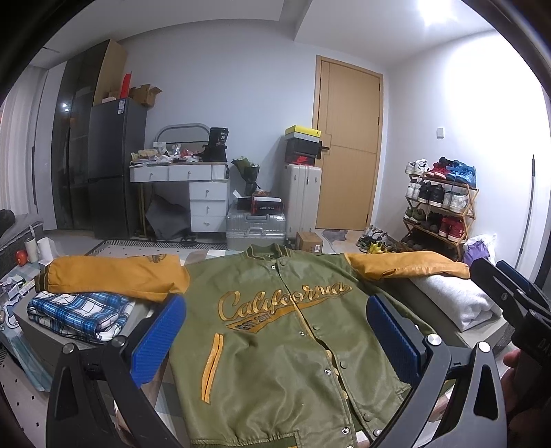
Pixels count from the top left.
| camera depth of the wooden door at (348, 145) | 2.2m |
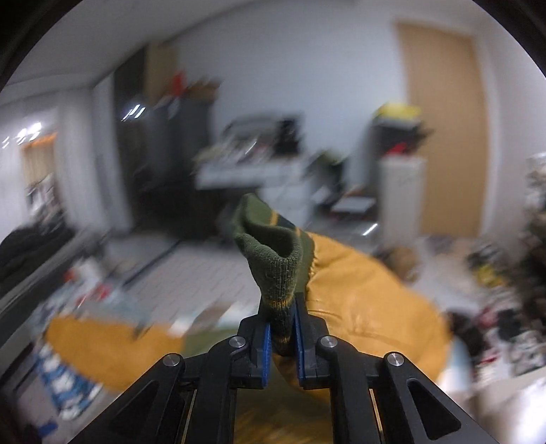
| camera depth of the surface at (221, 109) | 1.9m |
